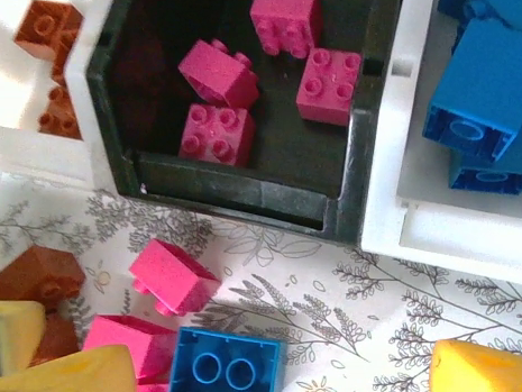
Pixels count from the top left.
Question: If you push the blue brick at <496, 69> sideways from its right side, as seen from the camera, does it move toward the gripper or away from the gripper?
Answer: Toward the gripper.

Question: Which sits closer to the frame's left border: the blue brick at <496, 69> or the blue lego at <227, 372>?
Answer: The blue lego.

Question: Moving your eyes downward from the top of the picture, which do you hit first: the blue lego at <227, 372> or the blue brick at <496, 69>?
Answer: The blue brick.

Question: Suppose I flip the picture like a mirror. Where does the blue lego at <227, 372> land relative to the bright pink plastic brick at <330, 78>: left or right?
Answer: Right.

